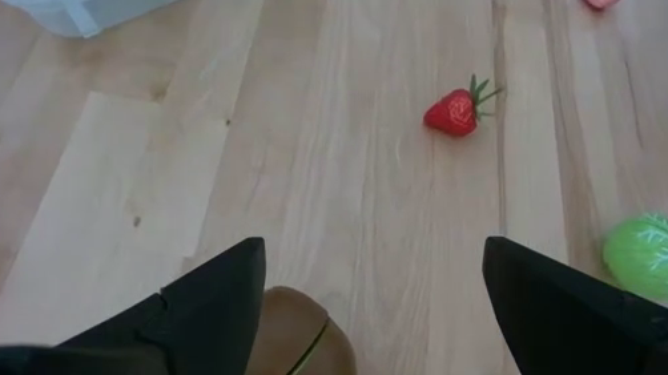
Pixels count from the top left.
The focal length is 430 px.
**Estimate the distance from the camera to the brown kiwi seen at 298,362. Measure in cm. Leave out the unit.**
19.3

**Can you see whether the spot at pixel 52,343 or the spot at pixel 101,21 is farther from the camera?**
spot at pixel 101,21

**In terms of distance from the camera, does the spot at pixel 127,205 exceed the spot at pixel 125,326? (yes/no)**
yes

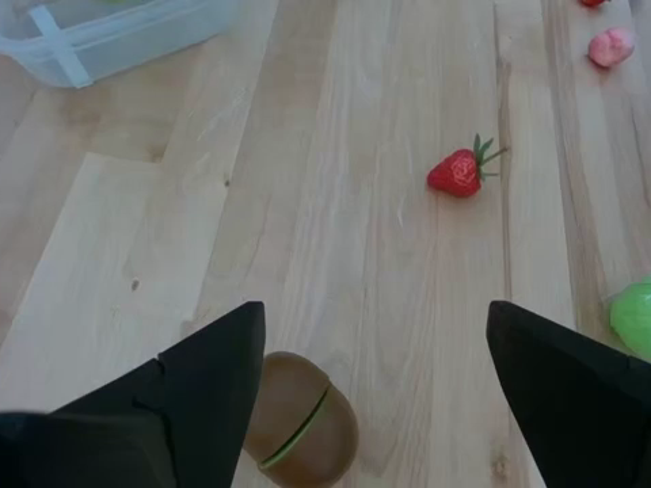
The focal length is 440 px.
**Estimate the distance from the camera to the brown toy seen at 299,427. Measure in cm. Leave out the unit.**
19.2

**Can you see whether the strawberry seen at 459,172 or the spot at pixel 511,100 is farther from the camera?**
spot at pixel 511,100

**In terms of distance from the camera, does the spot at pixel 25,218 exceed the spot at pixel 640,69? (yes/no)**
no

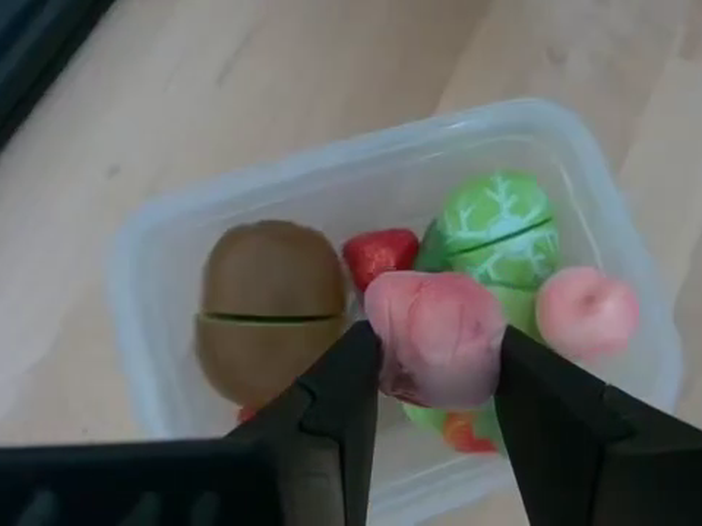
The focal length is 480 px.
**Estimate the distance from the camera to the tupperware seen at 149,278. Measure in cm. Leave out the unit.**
21.0

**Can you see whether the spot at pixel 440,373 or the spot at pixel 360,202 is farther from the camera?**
spot at pixel 360,202

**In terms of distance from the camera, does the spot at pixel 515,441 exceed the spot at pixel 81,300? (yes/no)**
no

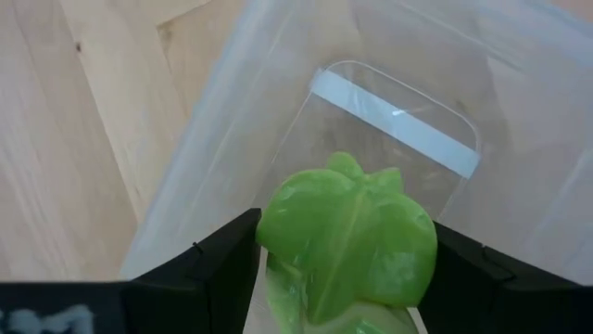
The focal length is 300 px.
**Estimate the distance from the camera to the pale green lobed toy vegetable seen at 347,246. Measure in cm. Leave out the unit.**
7.7

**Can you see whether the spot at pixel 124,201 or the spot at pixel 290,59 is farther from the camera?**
spot at pixel 124,201

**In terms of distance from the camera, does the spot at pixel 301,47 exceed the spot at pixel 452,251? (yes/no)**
yes

